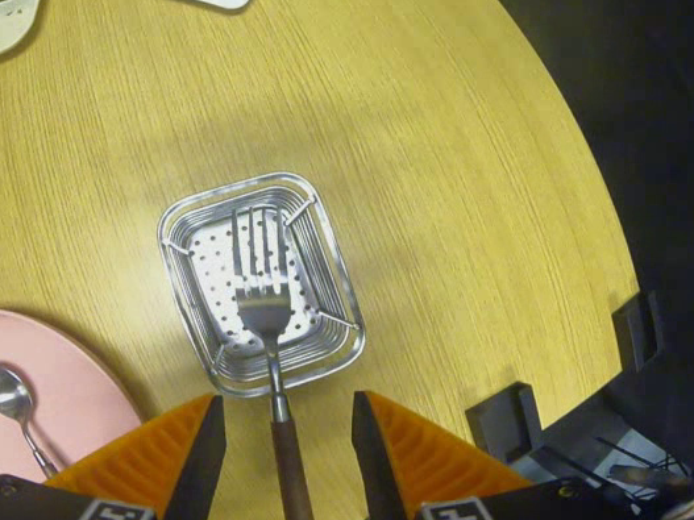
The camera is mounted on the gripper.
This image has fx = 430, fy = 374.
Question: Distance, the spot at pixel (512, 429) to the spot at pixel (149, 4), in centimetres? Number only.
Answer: 49.8

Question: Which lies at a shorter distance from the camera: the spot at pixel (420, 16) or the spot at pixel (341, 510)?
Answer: spot at pixel (341, 510)

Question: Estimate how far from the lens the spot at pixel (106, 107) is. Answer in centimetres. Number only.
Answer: 26.1

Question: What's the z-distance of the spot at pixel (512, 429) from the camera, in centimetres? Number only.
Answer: 30.0

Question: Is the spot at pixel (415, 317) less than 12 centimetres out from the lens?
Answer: No.

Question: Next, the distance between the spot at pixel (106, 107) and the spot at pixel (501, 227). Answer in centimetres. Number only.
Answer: 31.7

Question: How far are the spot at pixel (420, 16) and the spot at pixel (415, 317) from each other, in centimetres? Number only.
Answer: 29.9

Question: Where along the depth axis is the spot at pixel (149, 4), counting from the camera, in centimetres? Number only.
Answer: 27.5

